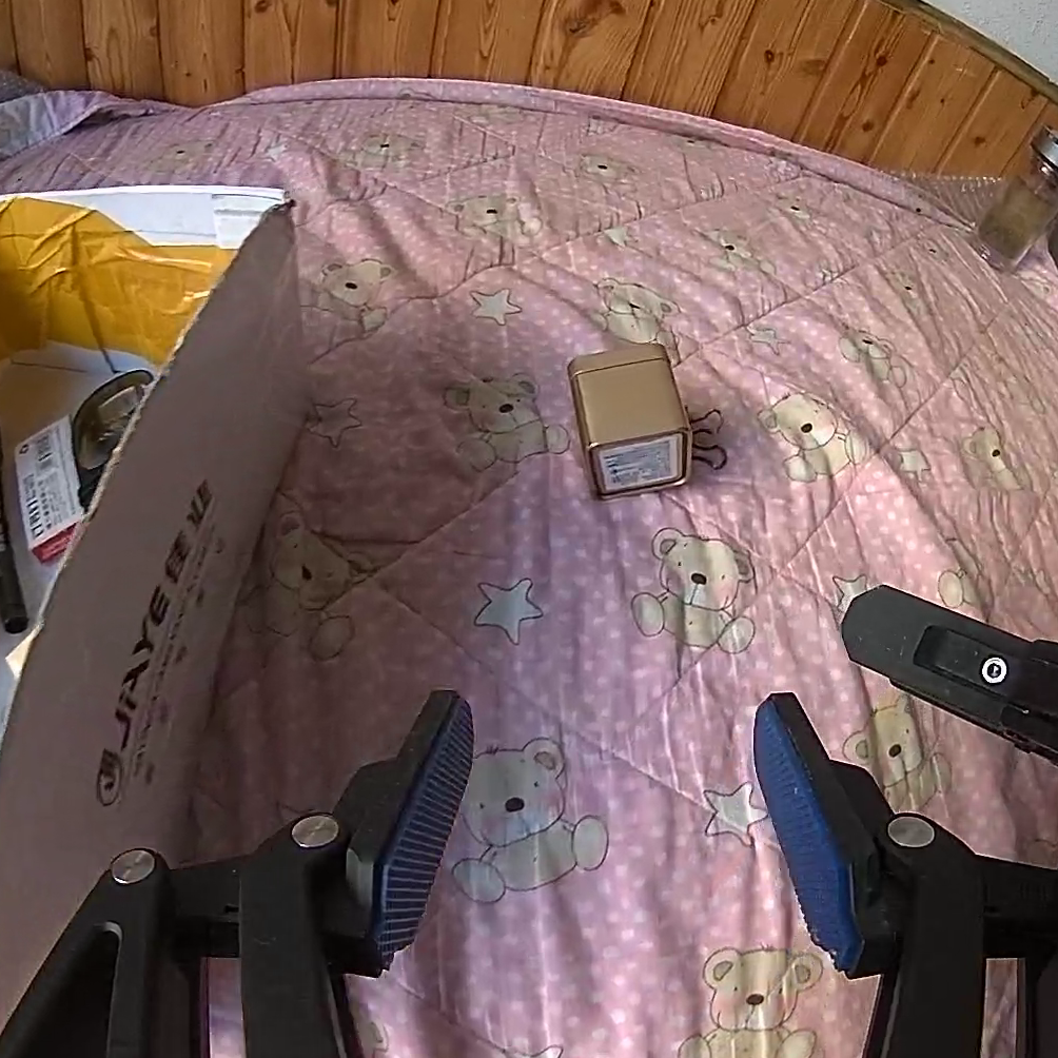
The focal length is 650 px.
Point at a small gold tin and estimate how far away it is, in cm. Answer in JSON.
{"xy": [629, 420], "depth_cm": 27.1}
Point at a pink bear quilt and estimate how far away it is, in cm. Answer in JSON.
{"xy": [823, 561], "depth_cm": 31.8}
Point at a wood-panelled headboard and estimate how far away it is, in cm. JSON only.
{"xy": [506, 1], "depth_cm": 41.3}
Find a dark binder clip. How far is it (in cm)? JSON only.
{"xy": [711, 441], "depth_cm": 34.2}
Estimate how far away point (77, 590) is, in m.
0.112
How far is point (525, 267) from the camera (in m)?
0.379
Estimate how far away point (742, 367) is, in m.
0.371
